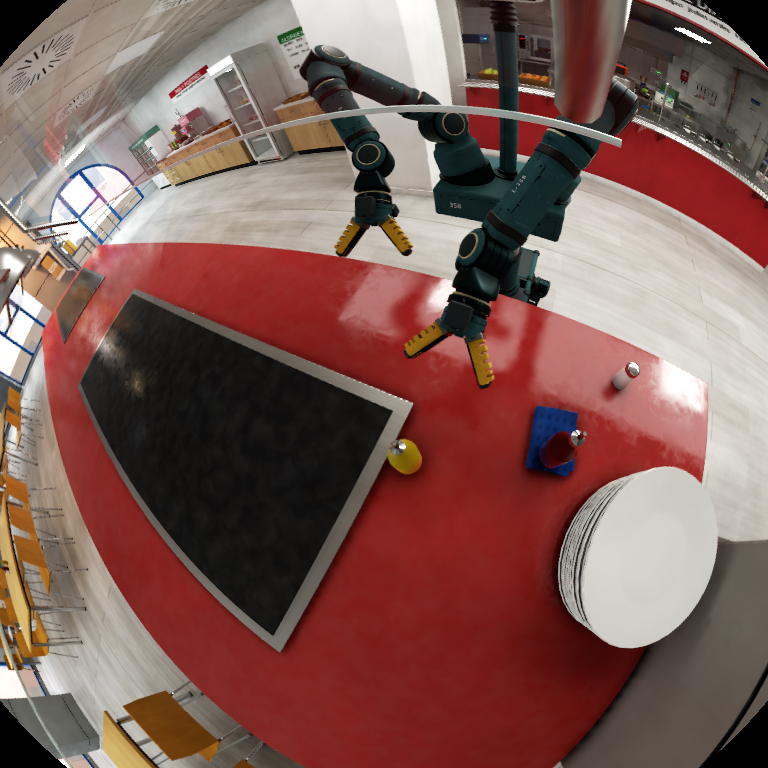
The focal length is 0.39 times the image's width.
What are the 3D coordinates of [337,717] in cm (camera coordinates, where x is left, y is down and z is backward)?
(9.6, 68.7, -33.4)

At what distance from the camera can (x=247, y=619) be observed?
0.45 metres

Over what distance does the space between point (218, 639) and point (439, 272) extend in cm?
207.6

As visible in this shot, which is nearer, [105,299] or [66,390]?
[66,390]

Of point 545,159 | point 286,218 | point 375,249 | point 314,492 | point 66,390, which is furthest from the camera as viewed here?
point 286,218

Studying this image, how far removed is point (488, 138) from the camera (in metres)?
2.27

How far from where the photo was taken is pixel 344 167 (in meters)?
2.84

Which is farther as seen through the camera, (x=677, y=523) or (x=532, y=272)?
(x=532, y=272)

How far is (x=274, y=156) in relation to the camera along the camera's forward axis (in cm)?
334.8

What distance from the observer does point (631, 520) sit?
12.13 inches

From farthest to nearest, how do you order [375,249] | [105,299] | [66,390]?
[375,249] → [105,299] → [66,390]

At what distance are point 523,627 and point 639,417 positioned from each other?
47.2 cm

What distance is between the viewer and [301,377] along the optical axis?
652mm

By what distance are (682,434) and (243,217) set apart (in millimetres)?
3911

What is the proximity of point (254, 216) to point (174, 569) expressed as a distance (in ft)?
11.07

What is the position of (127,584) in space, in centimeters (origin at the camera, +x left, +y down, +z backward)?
(78.4, 61.3, -52.5)

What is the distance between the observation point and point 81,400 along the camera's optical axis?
919 millimetres

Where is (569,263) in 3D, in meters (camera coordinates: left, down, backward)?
(-1.284, -0.834, -1.686)

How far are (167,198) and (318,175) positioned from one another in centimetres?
480.2

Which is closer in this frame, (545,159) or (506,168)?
(545,159)

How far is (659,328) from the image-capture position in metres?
1.36

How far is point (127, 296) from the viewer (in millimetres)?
1144

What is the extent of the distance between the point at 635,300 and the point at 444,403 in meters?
1.91
